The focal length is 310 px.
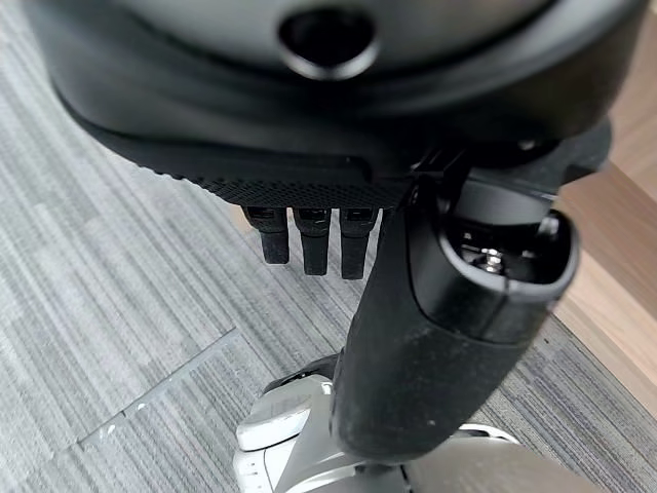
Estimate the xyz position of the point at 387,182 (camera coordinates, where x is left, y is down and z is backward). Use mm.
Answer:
(-10, -17, -68)

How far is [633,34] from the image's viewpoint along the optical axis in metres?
0.044

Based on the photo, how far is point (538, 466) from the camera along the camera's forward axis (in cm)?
11.0

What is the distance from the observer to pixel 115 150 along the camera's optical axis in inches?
2.42

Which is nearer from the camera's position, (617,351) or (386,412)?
(386,412)

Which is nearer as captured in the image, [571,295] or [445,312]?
[445,312]

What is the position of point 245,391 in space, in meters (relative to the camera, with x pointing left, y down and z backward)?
(0.109, 0.149, -0.348)

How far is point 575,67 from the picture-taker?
4.4cm

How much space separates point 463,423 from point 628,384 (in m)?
0.435

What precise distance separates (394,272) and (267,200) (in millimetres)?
41

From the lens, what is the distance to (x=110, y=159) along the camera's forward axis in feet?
1.343

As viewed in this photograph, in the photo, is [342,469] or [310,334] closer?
[342,469]

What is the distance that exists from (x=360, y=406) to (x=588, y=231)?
0.406 m

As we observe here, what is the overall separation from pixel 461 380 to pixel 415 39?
0.066 meters

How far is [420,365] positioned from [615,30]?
0.066 meters

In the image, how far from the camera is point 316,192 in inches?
3.15

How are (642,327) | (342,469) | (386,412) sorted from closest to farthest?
(386,412) → (342,469) → (642,327)

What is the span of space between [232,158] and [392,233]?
3.7 centimetres

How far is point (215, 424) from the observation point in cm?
33.7

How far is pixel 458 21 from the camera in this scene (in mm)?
41

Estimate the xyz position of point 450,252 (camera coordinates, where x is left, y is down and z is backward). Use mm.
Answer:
(-20, -1, -57)

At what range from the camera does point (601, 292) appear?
1.163ft

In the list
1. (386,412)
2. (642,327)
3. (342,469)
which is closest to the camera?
(386,412)
